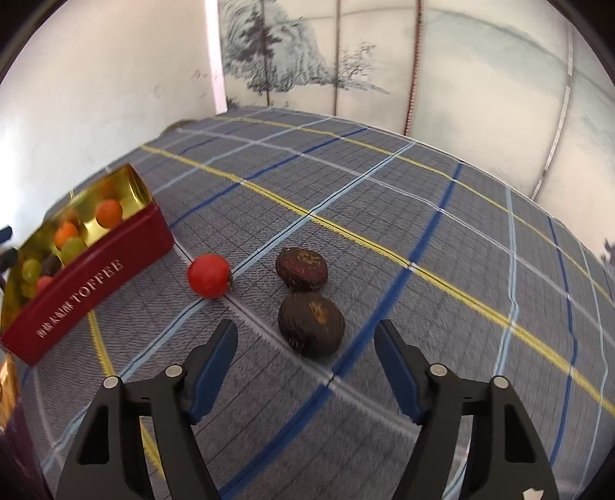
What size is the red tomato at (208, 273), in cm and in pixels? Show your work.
Actual size ~ 3.1 cm
Endpoints: (208, 253), (208, 299)
Apparent size = 299 - 253 = 46 px
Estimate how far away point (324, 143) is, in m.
0.357
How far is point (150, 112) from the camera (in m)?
1.133
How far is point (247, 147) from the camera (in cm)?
35.2
